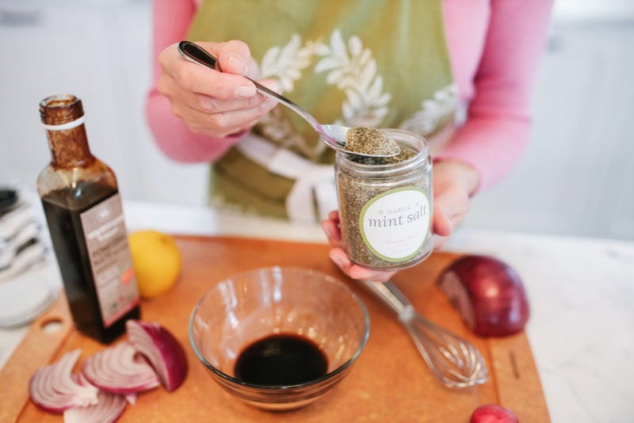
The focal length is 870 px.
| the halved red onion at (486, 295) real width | 3.2 inches. |
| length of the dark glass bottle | 7.7 inches. |
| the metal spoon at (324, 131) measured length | 6.9 inches. |
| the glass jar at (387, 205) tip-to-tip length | 3.9 inches. |
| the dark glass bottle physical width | 2.2 inches. |
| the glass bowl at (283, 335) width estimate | 5.7 inches. |
